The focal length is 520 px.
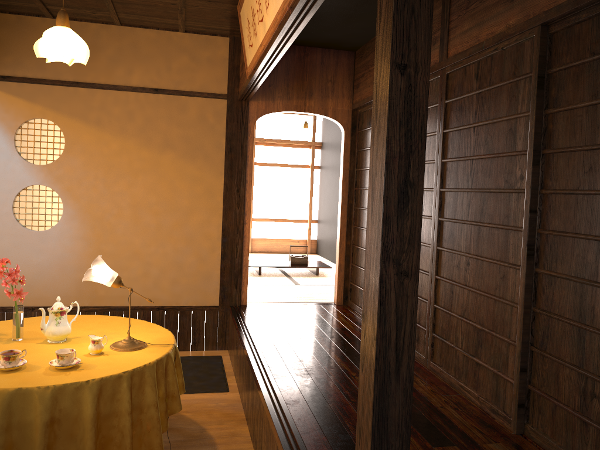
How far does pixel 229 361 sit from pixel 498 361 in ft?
8.85

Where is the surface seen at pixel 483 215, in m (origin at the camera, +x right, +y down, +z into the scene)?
(1.04, 0.03, 2.94)

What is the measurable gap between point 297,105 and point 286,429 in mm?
3375

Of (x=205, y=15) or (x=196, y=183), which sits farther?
(x=196, y=183)

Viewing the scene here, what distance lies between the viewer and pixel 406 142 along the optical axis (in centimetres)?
126

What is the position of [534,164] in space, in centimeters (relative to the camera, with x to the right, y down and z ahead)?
(114, -22, 252)

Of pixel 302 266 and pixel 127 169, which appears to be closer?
pixel 127 169

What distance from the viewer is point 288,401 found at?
9.31ft

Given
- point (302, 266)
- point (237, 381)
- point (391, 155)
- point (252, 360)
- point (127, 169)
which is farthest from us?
point (302, 266)

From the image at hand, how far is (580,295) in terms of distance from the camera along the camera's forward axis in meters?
2.26

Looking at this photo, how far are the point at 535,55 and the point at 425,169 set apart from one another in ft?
4.15

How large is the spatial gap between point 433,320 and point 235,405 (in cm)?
157

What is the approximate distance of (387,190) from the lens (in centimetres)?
126

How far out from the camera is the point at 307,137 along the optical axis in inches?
565

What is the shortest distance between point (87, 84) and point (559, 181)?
4024 mm

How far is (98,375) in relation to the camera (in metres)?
2.41

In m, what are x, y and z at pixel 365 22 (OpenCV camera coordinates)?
(0.55, -1.57, 4.35)

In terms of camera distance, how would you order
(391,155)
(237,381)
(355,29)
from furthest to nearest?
1. (355,29)
2. (237,381)
3. (391,155)

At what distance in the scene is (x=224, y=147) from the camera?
5017 mm

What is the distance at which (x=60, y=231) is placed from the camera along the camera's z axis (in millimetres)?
4731

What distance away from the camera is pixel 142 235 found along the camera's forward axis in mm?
4888

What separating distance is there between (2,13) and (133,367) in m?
3.67

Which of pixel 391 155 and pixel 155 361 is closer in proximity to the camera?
pixel 391 155
